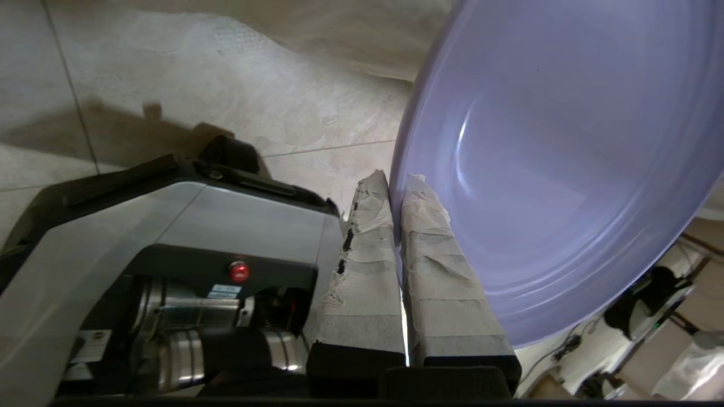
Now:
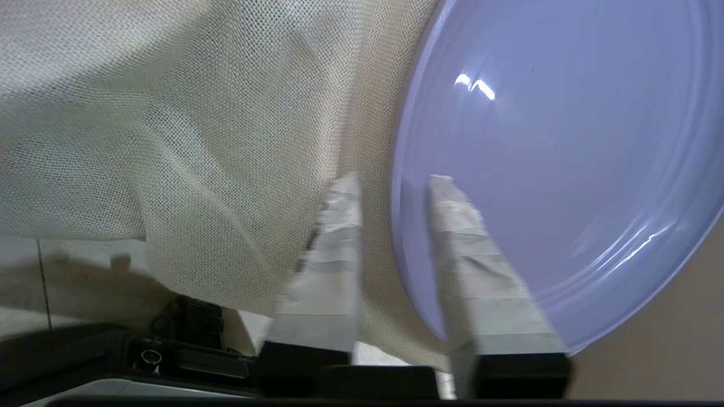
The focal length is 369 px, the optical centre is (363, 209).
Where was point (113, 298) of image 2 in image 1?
[151, 147]
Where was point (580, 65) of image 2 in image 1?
out of view
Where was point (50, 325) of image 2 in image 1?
[98, 173]
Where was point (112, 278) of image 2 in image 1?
[147, 127]
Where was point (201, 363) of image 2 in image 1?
[256, 181]
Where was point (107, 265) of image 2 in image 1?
[141, 114]
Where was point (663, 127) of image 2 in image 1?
out of view
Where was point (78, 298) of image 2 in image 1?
[119, 147]
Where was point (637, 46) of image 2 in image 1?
out of view
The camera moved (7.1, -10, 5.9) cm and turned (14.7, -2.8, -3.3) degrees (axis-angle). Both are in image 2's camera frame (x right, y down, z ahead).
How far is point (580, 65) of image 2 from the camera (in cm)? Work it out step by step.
In image 1: out of view, so can't triangulate
Depth ≈ 15.5 cm
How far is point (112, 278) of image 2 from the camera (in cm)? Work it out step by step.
In image 1: (147, 127)
Lens distortion: small
With the camera's turn undone = (147, 127) rotated by (-14.7, 2.8, 3.3) degrees = (178, 213)
Shift in x = 178 − 112 = 66 px
Pixels from centre = 178 − 363 = -185 px
Depth = (focal length × move right − pixels from centre × move ahead) ÷ shift = (369 × 7.1 − (-185) × 5.9) ÷ 66 = (2619.9 − (-1091.5)) ÷ 66 = 3711.4 ÷ 66 = 56.2 cm
